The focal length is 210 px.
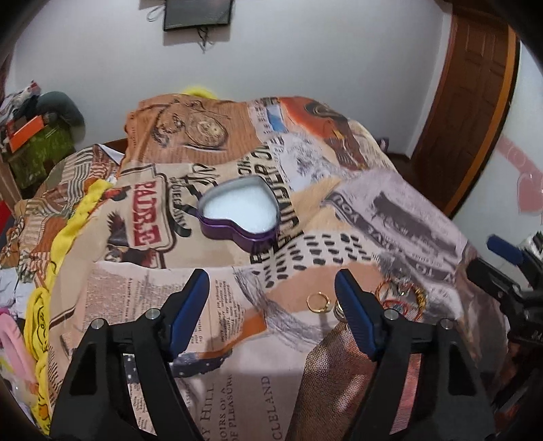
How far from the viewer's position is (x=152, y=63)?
0.862 metres

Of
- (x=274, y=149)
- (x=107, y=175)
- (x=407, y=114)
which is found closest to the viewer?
(x=274, y=149)

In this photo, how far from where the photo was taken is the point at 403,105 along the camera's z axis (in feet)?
4.740

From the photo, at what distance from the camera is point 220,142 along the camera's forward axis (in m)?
0.526

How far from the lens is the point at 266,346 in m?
0.128

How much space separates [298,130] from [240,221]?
494 millimetres

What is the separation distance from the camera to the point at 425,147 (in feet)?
5.172

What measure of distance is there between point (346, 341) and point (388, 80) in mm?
1911

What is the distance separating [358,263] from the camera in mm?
191

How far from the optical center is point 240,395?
0.321ft

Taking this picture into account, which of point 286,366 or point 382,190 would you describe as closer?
point 286,366

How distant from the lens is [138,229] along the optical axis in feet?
0.761

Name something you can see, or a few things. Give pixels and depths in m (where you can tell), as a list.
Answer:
- gold ring (318,302)
- purple heart-shaped tin (239,214): 0.241 m
- yellow garment (64,244)
- wooden door (475,102)
- printed bedspread (308,203): 0.277 m

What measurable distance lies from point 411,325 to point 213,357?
155mm

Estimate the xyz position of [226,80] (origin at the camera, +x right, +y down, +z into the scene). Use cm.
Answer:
(-29.2, -88.6, 110.0)

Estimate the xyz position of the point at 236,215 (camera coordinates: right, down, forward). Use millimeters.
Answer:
(-41, -4, 240)

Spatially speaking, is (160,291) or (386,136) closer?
(160,291)

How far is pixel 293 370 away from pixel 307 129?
0.652 m
